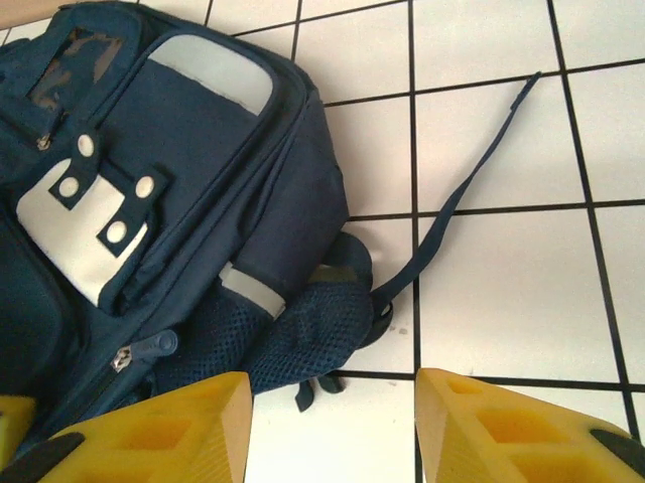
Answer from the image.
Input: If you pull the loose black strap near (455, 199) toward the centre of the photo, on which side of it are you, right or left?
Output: left
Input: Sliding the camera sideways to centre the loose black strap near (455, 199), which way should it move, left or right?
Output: right
